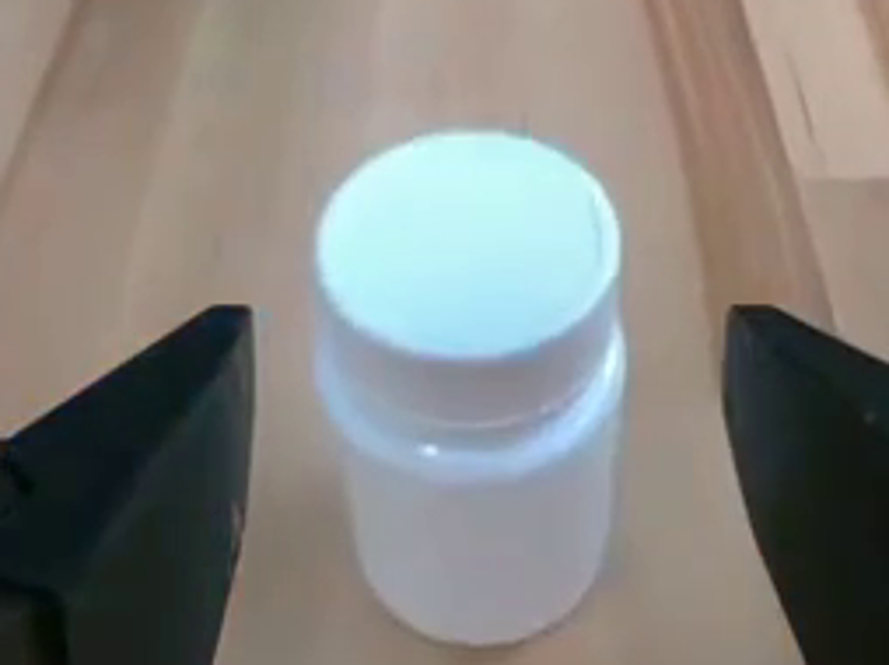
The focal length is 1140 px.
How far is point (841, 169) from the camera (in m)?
0.234
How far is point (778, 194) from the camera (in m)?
0.230
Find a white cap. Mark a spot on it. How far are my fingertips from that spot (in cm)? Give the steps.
Where the fingertips would meet: pixel (513, 370), depth ≈ 10.9 cm
White cap: pixel (470, 243), depth ≈ 13.2 cm
Forward = object depth - fingertip depth = 13.2 - 10.9 = 2.3 cm
Right of the fingertips ≈ -0.3 cm
Down from the fingertips ≈ -1.1 cm
Straight-line distance = √(forward² + right² + down²) = √(2.3² + (-0.3)² + (-1.1)²) = 2.6 cm
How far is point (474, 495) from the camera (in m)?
0.136
